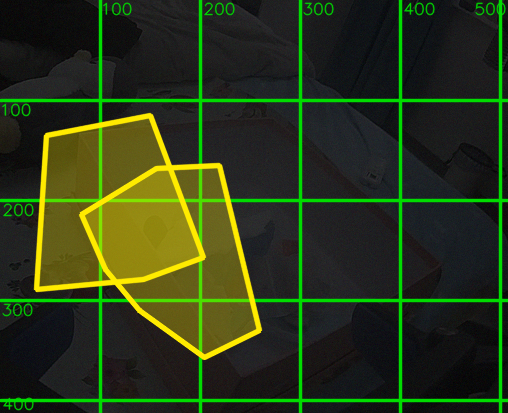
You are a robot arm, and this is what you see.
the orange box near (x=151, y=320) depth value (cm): 39
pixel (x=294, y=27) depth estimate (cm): 234
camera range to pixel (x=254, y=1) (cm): 212
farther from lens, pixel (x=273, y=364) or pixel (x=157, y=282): pixel (x=157, y=282)
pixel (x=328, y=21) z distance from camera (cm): 249
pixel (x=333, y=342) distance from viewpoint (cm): 38
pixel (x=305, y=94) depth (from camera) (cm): 115
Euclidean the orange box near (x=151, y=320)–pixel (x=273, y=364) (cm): 14
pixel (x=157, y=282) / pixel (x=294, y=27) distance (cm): 228
